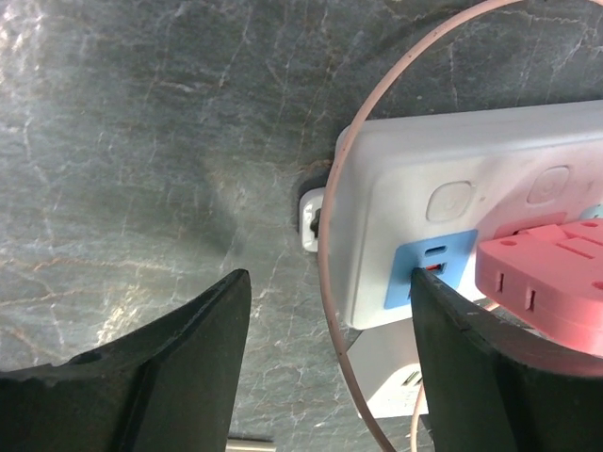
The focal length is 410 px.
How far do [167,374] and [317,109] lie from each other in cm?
8.8

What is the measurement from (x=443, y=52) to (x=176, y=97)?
0.08 m

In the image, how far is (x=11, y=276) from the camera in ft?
0.45

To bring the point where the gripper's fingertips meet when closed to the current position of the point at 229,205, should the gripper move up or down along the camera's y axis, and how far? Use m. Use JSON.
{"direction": "up", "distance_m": 0.026}

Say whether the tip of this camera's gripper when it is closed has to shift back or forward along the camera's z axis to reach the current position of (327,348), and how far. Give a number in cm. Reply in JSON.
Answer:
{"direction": "forward", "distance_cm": 6.8}

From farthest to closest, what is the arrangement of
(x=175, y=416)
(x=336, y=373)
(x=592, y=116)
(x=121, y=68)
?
(x=336, y=373) → (x=592, y=116) → (x=121, y=68) → (x=175, y=416)

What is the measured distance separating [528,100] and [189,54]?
0.12 meters

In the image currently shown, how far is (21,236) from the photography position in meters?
0.13

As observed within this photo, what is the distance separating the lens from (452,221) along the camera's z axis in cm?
13.4

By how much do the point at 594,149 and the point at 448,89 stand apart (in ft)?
0.18

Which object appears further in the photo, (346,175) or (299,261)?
(299,261)

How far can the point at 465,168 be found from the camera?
0.12 meters

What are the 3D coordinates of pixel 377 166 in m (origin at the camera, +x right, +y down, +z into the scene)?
(0.022, -0.017, 0.114)

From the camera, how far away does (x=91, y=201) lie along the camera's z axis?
0.13 meters

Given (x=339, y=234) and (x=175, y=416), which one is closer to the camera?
(x=175, y=416)

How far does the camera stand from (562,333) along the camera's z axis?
10.6 cm

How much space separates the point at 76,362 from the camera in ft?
0.26

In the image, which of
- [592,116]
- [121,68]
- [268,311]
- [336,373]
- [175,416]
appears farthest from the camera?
[336,373]

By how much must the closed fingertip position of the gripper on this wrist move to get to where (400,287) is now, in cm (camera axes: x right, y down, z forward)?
(2.7, 0.4, -0.1)

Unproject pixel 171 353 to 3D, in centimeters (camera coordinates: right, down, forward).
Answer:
(-2.5, 2.5, 8.0)

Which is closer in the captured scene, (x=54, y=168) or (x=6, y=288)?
(x=54, y=168)

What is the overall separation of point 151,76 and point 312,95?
4.6 centimetres

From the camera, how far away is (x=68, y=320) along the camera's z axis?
0.511ft

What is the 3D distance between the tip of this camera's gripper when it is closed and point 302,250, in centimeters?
2.2

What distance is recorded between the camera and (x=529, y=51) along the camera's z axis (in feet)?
0.45

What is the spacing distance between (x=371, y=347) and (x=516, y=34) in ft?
0.50

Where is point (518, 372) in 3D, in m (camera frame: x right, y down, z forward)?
(0.034, 0.023, 0.060)
